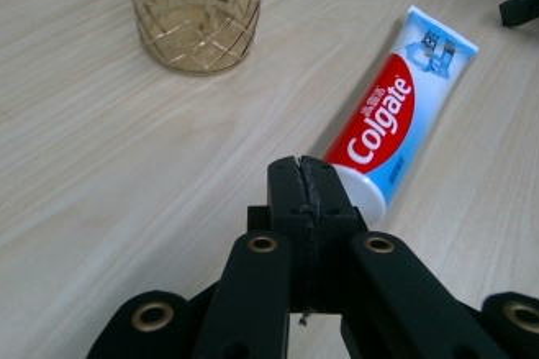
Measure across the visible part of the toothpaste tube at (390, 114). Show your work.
Real span ≈ 3.8 cm
Opposite edges: (362, 98), (426, 135)
Span in pixels = √((426 − 362)² + (135 − 98)²) = 74 px
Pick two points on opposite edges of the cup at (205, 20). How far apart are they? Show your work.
Real span ≈ 6.5 cm
Opposite edges: (138, 20), (256, 20)
Span in pixels = 256 − 138 = 118 px
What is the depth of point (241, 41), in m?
0.208
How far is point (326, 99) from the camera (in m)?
0.220
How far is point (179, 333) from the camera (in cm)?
5.3
